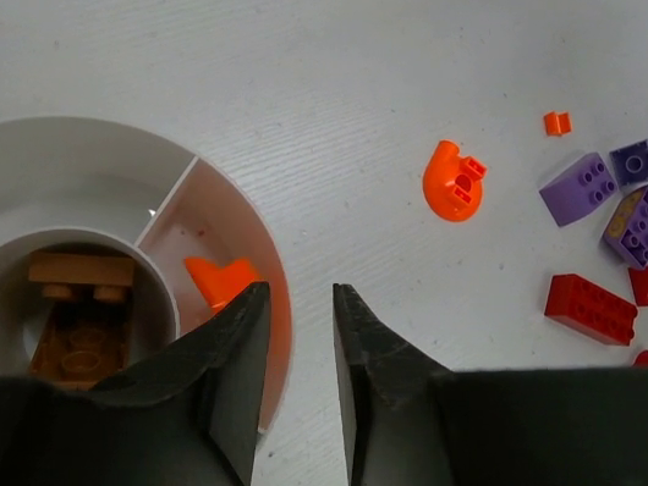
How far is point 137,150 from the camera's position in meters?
0.173

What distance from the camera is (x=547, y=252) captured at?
1.153 feet

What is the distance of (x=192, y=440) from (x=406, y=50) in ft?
1.048

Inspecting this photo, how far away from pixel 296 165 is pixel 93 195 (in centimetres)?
12.9

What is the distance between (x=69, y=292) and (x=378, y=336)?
0.111 m

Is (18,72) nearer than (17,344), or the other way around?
(17,344)

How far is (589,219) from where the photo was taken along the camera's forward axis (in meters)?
0.372

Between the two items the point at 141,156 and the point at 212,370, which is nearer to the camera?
the point at 212,370

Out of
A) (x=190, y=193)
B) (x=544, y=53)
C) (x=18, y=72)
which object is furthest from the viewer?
(x=544, y=53)

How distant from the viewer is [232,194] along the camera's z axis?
0.587ft

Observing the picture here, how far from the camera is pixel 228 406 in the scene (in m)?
0.088

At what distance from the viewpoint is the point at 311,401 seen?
0.273 metres

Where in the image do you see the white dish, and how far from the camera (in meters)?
(32, 174), 0.171 meters

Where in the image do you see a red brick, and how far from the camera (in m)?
(589, 308), 0.334 m

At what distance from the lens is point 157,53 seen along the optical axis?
0.268m

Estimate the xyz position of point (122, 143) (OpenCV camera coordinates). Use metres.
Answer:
(-0.072, -0.036, 0.170)

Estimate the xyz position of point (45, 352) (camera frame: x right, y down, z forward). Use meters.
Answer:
(-0.092, 0.036, 0.156)

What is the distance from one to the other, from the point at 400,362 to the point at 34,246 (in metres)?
0.117

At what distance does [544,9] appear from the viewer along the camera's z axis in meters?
0.387
